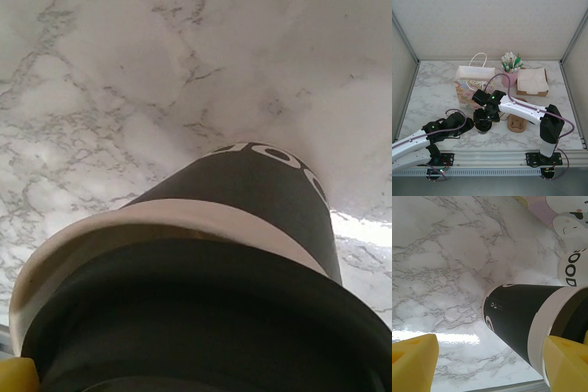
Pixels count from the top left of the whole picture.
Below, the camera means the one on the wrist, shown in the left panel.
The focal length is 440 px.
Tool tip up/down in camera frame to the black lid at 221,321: Up.
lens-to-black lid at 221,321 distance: 7.1cm.
